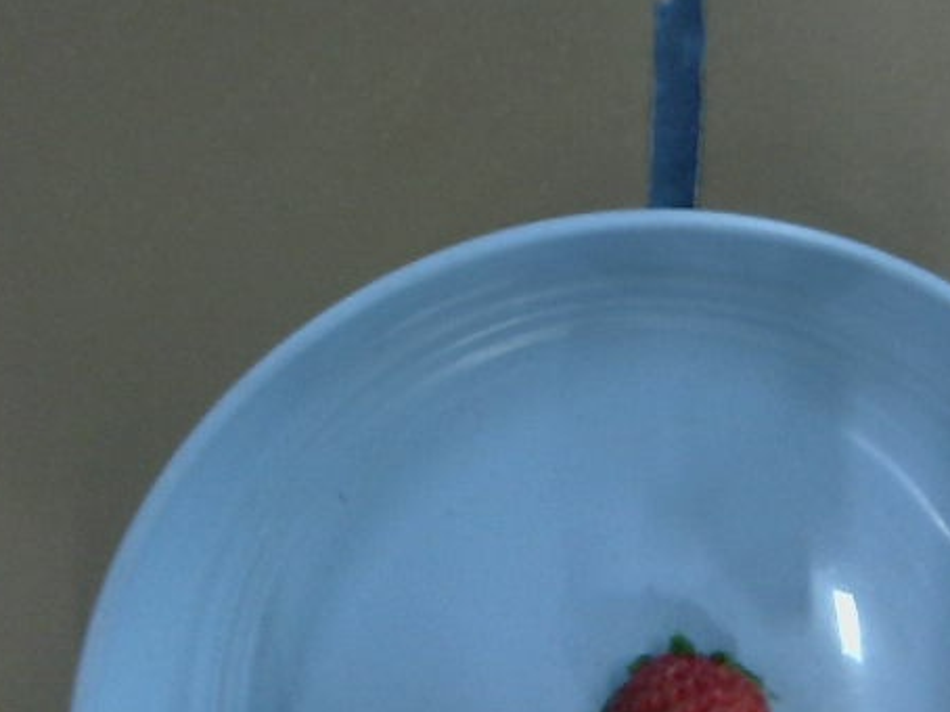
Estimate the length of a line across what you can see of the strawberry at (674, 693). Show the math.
Real span ≈ 3.0 cm
Opposite edges: (616, 693), (764, 693)
Span in pixels = 764 − 616 = 148 px
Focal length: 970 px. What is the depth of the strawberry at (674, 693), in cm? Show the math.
Distance = focal length × real span / span in pixels = 970 × 3.0 / 148 = 19.7 cm
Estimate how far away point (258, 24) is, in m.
0.197
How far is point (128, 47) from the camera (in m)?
0.197
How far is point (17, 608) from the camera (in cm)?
20.2
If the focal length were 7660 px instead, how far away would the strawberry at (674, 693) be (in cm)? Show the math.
Distance = focal length × real span / span in pixels = 7660 × 3.0 / 148 = 155.3 cm
